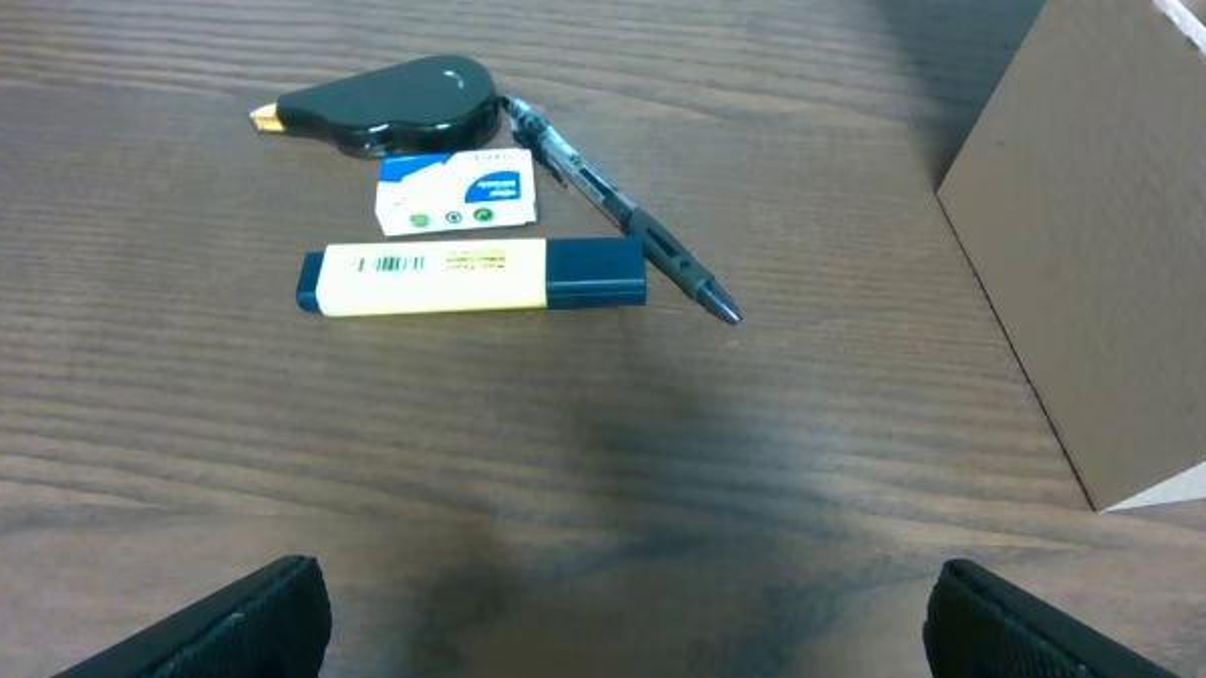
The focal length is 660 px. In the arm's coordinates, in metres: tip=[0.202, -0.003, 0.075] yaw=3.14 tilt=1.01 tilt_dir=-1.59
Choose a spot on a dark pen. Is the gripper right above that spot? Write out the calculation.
Dark pen: at (534, 131)
Going straight down, the gripper lands at: (608, 670)
Offset right in the picture ≈ -0.033 m
Offset up in the picture ≈ 0.194 m
Picture right, in the arm's axes = (cos(yaw), sin(yaw)) = (cos(3.14), sin(3.14)) = (-1.000, 0.002)
Picture up, in the arm's axes = (-sin(yaw), cos(yaw)) = (-0.002, -1.000)
Move = offset right × picture right + offset up × picture up = -0.033 × (-1.000, 0.002) + 0.194 × (-0.002, -1.000) = (0.033, -0.194) m
New position = tip + move = (0.202, -0.003) + (0.033, -0.194) = (0.235, -0.197) m
Length of the move = √(0.033² + (-0.194)²) = 0.197 m
Lined up (within 0.02 m)? 0.197 ≥ 0.02, so no
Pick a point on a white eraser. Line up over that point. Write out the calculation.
White eraser: at (445, 192)
Going straight down, the gripper lands at: (608, 670)
Offset right in the picture ≈ -0.061 m
Offset up in the picture ≈ 0.153 m
Picture right, in the arm's axes = (cos(yaw), sin(yaw)) = (cos(3.14), sin(3.14)) = (-1.000, 0.002)
Picture up, in the arm's axes = (-sin(yaw), cos(yaw)) = (-0.002, -1.000)
Move = offset right × picture right + offset up × picture up = -0.061 × (-1.000, 0.002) + 0.153 × (-0.002, -1.000) = (0.061, -0.153) m
New position = tip + move = (0.202, -0.003) + (0.061, -0.153) = (0.263, -0.156) m
Length of the move = √(0.061² + (-0.153)²) = 0.165 m
Lined up already (within 0.02 m)? 0.165 ≥ 0.02, so no
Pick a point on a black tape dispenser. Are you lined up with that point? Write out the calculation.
Black tape dispenser: at (413, 107)
Going straight down, the gripper lands at: (608, 670)
Offset right in the picture ≈ -0.079 m
Offset up in the picture ≈ 0.196 m
Picture right, in the arm's axes = (cos(yaw), sin(yaw)) = (cos(3.14), sin(3.14)) = (-1.000, 0.002)
Picture up, in the arm's axes = (-sin(yaw), cos(yaw)) = (-0.002, -1.000)
Move = offset right × picture right + offset up × picture up = -0.079 × (-1.000, 0.002) + 0.196 × (-0.002, -1.000) = (0.079, -0.196) m
New position = tip + move = (0.202, -0.003) + (0.079, -0.196) = (0.281, -0.199) m
Length of the move = √(0.079² + (-0.196)²) = 0.211 m
Lined up (within 0.02 m)? 0.211 ≥ 0.02, so no
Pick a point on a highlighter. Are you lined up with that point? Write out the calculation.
Highlighter: at (409, 278)
Going straight down, the gripper lands at: (608, 670)
Offset right in the picture ≈ -0.067 m
Offset up in the picture ≈ 0.115 m
Picture right, in the arm's axes = (cos(yaw), sin(yaw)) = (cos(3.14), sin(3.14)) = (-1.000, 0.002)
Picture up, in the arm's axes = (-sin(yaw), cos(yaw)) = (-0.002, -1.000)
Move = offset right × picture right + offset up × picture up = -0.067 × (-1.000, 0.002) + 0.115 × (-0.002, -1.000) = (0.067, -0.115) m
New position = tip + move = (0.202, -0.003) + (0.067, -0.115) = (0.269, -0.118) m
Length of the move = √(0.067² + (-0.115)²) = 0.133 m
Lined up (within 0.02 m)? 0.133 ≥ 0.02, so no
